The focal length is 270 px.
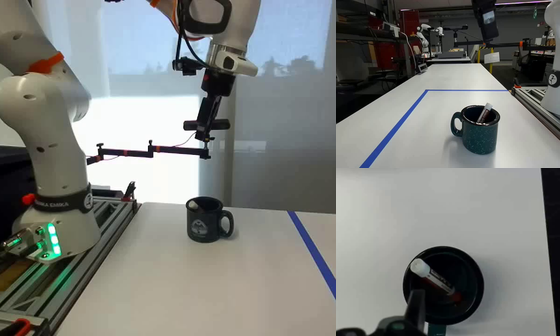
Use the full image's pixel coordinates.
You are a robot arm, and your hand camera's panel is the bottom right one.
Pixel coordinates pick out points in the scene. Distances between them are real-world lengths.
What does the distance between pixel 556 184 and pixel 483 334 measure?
39.07 inches

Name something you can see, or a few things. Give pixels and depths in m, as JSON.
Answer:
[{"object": "whole marker", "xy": [440, 281], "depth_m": 0.352}]

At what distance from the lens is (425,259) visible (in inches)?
13.38

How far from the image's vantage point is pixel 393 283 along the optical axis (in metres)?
0.423

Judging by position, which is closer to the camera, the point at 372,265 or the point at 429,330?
the point at 429,330

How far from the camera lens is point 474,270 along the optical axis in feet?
1.106

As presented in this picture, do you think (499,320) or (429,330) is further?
(499,320)

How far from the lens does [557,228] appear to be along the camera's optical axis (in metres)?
1.226

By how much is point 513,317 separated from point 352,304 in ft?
0.854

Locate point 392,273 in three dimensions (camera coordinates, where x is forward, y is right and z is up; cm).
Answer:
(42.3, -8.8, -3.5)

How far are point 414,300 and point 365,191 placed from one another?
0.327 m

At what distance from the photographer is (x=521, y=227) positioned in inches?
17.00

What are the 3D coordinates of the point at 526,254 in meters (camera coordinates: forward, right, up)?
(0.433, 0.126, -0.004)

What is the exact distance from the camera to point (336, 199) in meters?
0.421

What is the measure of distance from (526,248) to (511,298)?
0.275ft

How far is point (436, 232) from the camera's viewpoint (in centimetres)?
42.6

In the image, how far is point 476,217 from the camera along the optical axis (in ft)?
1.405
